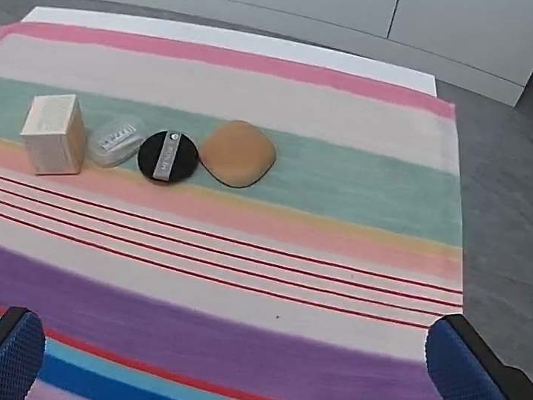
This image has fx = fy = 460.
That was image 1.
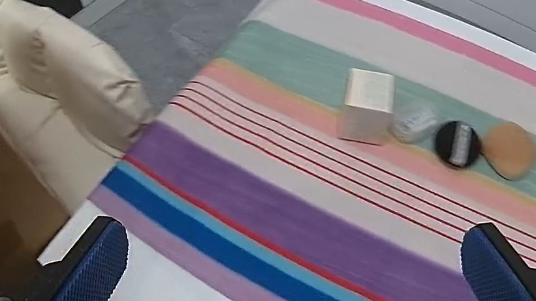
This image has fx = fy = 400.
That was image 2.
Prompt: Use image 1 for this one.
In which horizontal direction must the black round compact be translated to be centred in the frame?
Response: right

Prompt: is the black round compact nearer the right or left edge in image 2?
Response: right

